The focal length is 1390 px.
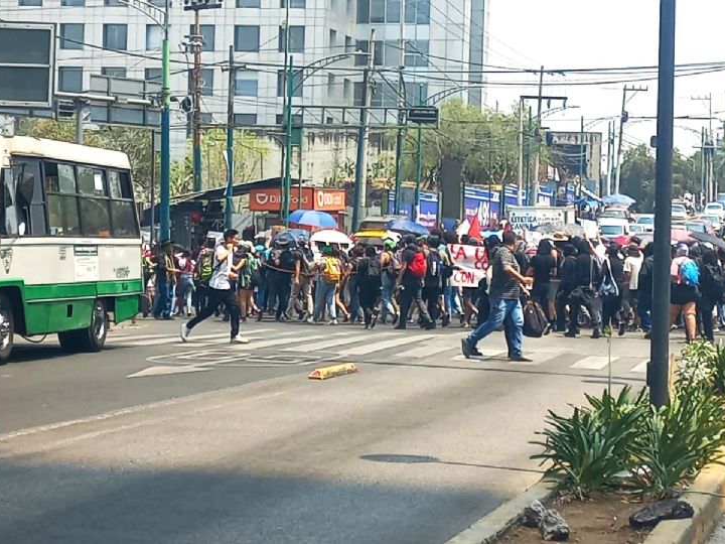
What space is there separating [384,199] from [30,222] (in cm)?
5083

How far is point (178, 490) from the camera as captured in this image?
28.7 ft

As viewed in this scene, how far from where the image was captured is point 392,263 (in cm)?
2757

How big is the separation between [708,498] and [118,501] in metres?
3.55

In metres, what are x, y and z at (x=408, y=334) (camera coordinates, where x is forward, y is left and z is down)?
(24.70, -0.81, 1.12)

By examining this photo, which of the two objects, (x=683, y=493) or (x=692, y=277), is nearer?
(x=683, y=493)

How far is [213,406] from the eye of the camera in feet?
43.0

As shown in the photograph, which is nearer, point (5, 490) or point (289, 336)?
point (5, 490)

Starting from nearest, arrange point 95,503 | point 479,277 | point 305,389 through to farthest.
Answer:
point 95,503
point 305,389
point 479,277

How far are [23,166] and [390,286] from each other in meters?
11.8

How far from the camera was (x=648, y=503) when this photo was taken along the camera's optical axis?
27.2 ft

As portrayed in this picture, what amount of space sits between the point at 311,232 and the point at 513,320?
2482 centimetres

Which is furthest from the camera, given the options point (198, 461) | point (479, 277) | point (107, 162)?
point (479, 277)

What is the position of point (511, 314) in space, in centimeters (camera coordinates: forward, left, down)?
(1861, -198, 57)

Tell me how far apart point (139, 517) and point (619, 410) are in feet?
10.6

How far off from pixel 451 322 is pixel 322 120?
48.2 m

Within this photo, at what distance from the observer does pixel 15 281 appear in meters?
16.7

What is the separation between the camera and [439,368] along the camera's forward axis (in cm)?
1783

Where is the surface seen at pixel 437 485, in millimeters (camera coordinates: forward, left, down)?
(9272, -499, 1418)

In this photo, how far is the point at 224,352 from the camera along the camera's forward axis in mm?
19585

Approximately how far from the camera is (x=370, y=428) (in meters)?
11.9

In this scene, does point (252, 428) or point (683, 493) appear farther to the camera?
point (252, 428)

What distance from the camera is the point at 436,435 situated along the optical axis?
456 inches
